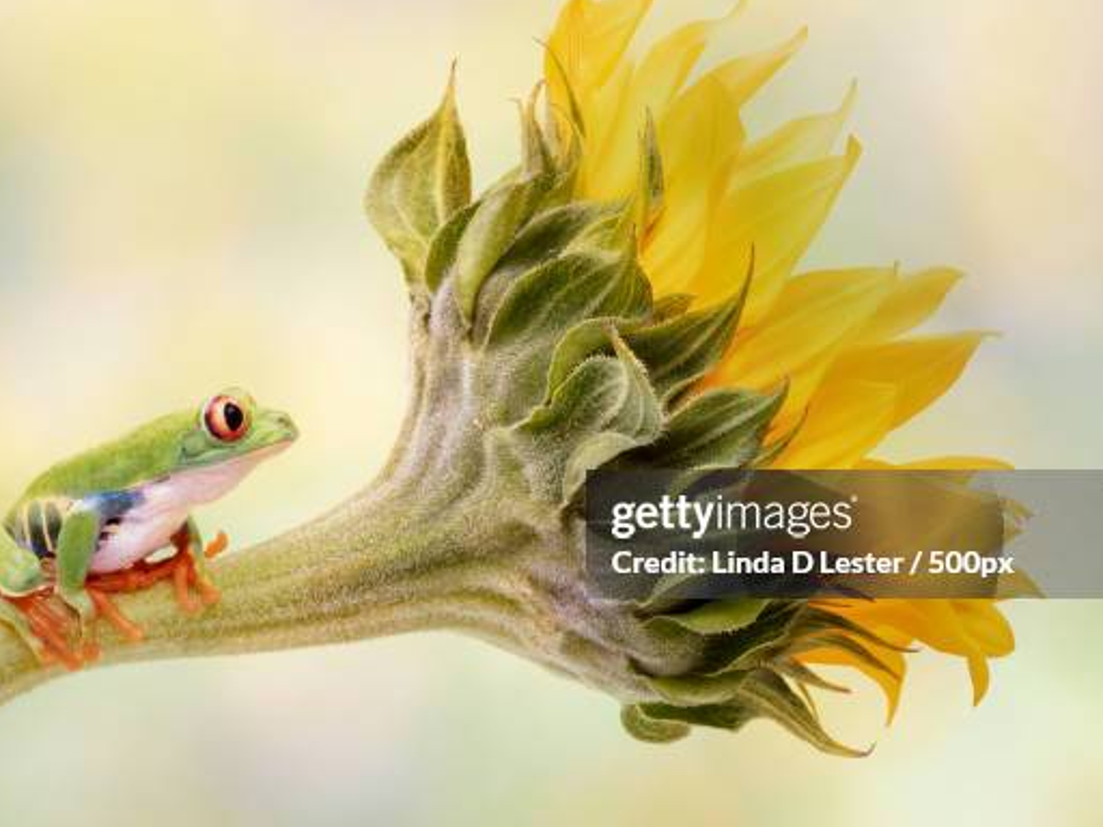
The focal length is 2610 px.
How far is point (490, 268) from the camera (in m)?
0.385
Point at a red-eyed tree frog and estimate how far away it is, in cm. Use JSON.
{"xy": [115, 524], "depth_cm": 37.3}
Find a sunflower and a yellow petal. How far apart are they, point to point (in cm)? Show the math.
Sunflower: pixel (785, 306), depth ≈ 38.8 cm
Yellow petal: pixel (692, 181), depth ≈ 38.3 cm
Gap in the image plane ≈ 2.3 cm
Depth gap = 38.8 − 38.3 = 0.5 cm
Distance = √(gap in the image plane² + depth gap²) = √(2.3² + 0.5²) = 2.4 cm
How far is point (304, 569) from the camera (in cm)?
38.1
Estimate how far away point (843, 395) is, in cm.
38.3
